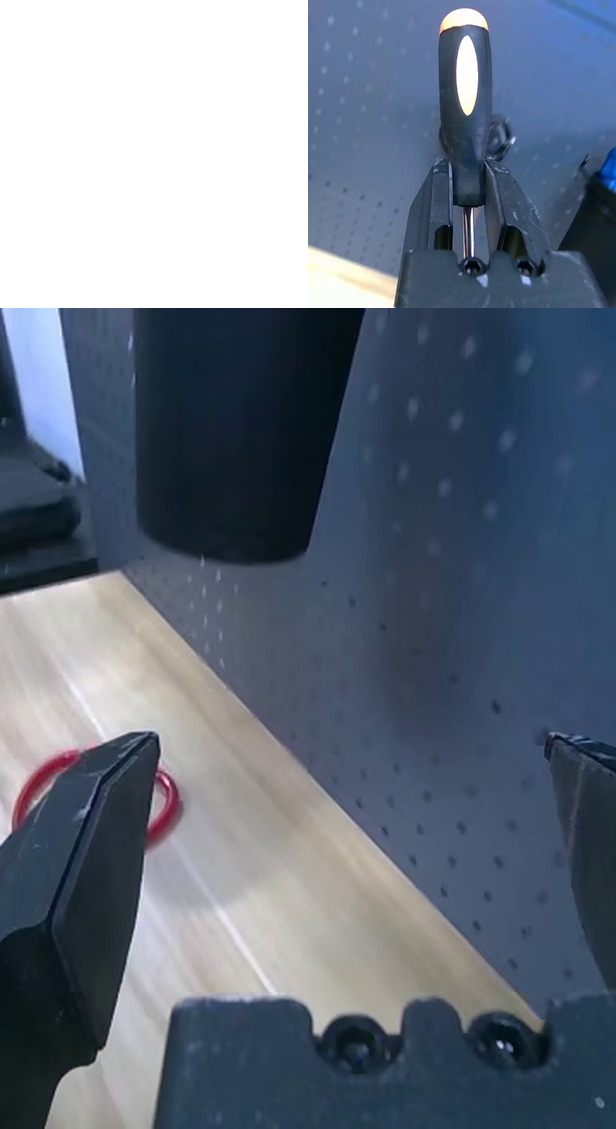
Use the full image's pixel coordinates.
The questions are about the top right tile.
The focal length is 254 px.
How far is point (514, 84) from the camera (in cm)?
24.8
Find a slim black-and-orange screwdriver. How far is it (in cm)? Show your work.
Location: (464, 97)
Edge pixels: (442, 133), (488, 132)
Apparent size = √((488 − 442)² + (133 − 132)²) = 46 px
Real size ≈ 2.2 cm
Distance from the camera = focal length × real size / apparent size = 254 × 2.2 / 46 = 12.1 cm
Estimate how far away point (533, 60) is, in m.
0.237
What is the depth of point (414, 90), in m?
0.262
